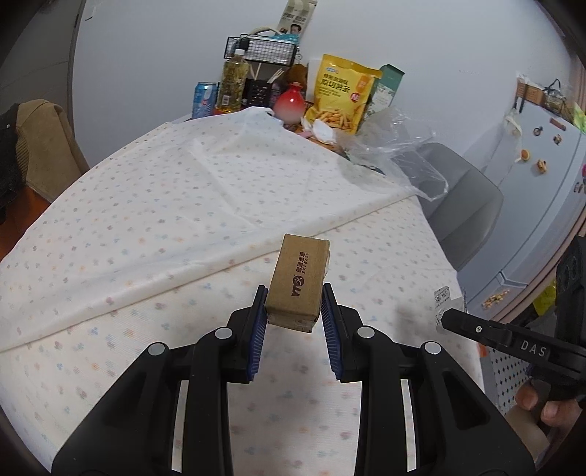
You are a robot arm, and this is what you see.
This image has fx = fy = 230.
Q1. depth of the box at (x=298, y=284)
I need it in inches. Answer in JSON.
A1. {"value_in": 4.3}

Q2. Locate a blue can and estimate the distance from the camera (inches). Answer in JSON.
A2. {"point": [204, 99], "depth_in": 19.5}

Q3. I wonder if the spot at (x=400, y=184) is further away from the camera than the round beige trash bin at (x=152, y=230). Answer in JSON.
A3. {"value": null}

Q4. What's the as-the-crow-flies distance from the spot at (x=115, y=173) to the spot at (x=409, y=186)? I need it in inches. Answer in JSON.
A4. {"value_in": 24.9}

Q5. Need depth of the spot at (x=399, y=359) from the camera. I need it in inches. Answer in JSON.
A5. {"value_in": 2.6}

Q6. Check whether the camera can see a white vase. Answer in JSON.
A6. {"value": false}

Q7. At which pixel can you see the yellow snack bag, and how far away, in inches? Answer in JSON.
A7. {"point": [342, 93], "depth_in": 24.3}

